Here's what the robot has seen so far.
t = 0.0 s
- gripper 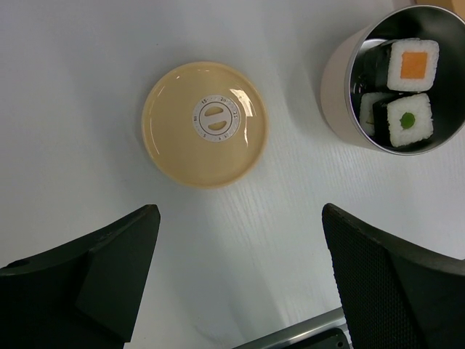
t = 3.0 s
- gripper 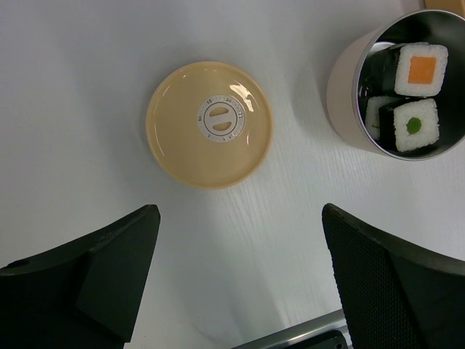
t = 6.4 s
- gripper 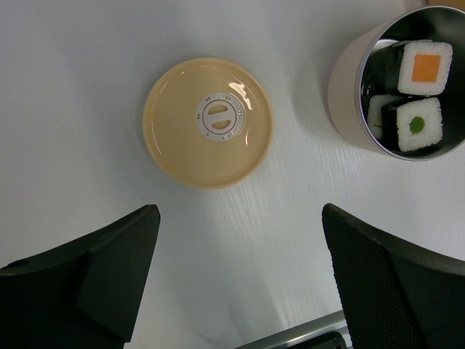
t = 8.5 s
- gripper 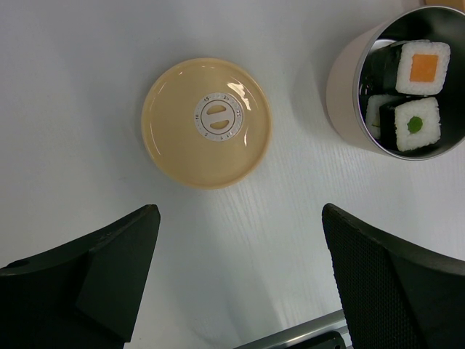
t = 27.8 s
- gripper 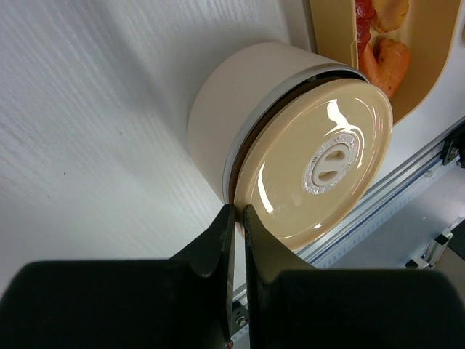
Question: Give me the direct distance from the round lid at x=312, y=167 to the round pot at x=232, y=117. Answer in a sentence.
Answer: The round lid at x=312, y=167 and the round pot at x=232, y=117 are 5.4 cm apart.

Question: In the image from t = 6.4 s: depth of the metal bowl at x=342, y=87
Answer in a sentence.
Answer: The metal bowl at x=342, y=87 is at a depth of 23.8 cm.

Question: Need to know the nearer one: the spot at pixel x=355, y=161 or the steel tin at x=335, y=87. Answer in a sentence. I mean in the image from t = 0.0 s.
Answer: Of the steel tin at x=335, y=87 and the spot at pixel x=355, y=161, the one nearer the lens is the steel tin at x=335, y=87.

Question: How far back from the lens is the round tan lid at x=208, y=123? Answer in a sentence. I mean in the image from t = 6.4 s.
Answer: The distance from the camera to the round tan lid at x=208, y=123 is 25.4 cm.

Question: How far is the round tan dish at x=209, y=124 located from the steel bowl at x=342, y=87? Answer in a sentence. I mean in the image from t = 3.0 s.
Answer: Measured in 3D, the distance from the round tan dish at x=209, y=124 to the steel bowl at x=342, y=87 is 11.9 cm.

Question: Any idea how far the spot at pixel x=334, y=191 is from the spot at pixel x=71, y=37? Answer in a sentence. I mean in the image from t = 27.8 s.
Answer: The direct distance between the spot at pixel x=334, y=191 and the spot at pixel x=71, y=37 works out to 17.0 cm.

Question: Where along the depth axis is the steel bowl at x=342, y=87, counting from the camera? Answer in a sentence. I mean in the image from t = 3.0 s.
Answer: Along the camera's viewing axis, the steel bowl at x=342, y=87 is 23.9 cm out.

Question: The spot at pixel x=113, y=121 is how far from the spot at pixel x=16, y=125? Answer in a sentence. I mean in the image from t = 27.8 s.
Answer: Between the spot at pixel x=16, y=125 and the spot at pixel x=113, y=121, the distance is 4.6 cm.

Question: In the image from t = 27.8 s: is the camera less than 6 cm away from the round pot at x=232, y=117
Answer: No.

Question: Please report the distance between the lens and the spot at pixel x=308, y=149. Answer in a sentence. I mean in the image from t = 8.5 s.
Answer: By my estimate, the spot at pixel x=308, y=149 is 28.0 cm from the camera.

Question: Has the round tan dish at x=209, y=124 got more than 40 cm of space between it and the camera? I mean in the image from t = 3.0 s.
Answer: No.

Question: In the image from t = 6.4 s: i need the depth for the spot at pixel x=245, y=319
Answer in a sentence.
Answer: The scene depth at the spot at pixel x=245, y=319 is 31.3 cm.

